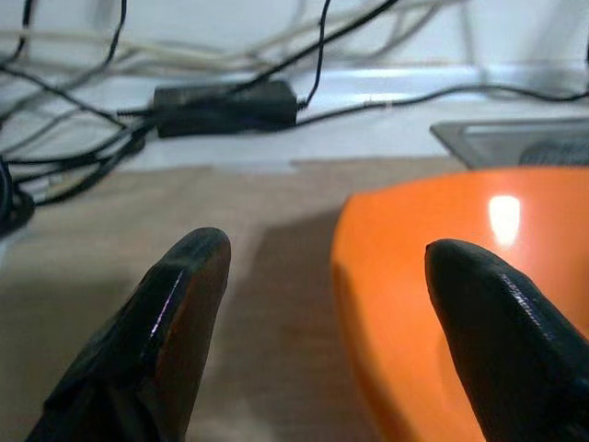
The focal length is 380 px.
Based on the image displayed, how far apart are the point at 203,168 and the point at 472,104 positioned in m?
0.31

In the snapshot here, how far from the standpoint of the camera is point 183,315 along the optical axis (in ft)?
0.23

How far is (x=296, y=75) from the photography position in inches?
14.81

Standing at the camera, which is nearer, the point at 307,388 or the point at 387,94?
the point at 307,388

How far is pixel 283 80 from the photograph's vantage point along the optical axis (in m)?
0.38

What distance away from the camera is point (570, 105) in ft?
1.43

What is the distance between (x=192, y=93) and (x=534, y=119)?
36.0cm

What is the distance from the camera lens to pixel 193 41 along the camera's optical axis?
1.165 ft

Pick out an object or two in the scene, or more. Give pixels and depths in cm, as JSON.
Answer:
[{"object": "black power brick", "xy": [225, 104], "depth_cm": 34.4}]

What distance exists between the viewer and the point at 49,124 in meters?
0.33

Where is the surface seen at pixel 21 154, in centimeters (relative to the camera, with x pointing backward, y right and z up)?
(-30.0, -22.7, 5.5)

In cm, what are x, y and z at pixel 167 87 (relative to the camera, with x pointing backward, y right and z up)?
(-36.0, -12.9, 13.1)

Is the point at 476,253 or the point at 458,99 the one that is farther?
the point at 458,99

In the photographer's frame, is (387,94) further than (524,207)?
Yes

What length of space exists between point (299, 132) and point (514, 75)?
0.908ft

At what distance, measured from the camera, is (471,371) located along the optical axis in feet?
0.26

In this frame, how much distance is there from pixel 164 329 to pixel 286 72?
35.7 centimetres

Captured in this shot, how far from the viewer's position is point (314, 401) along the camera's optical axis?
155 millimetres
